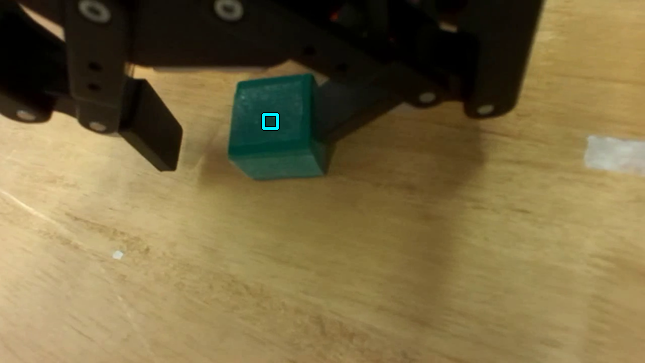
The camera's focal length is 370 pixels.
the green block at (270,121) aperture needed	34 mm
